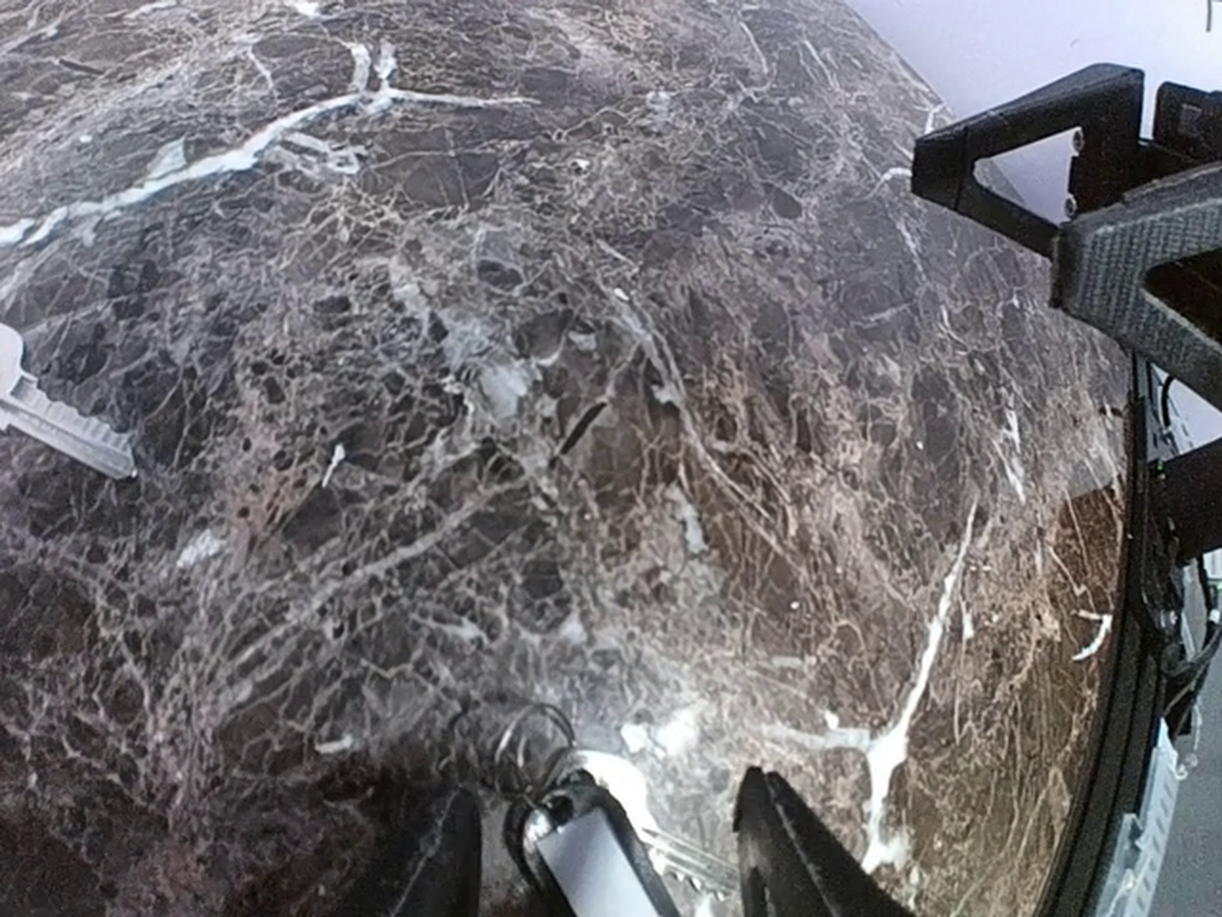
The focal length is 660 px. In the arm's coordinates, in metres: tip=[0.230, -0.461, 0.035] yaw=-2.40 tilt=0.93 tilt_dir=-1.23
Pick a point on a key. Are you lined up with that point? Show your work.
Key: pixel (58, 421)
Going straight down, the gripper lands at: (557, 797)
Error right in the image ≈ -0.101 m
Error up in the image ≈ 0.057 m
Image right, in the arm's axes = (cos(yaw), sin(yaw)) = (cos(-2.40), sin(-2.40)) = (-0.737, -0.675)
Image up, in the arm's axes = (-sin(yaw), cos(yaw)) = (0.675, -0.737)
Move = error right × image right + error up × image up = -0.101 × (-0.737, -0.675) + 0.057 × (0.675, -0.737) = (0.113, 0.026) m
New position = tip + move = (0.230, -0.461) + (0.113, 0.026) = (0.343, -0.435) m
Length of the move = √(0.113² + 0.026²) = 0.116 m
Lined up (within 0.02 m)? 0.116 ≥ 0.02, so no
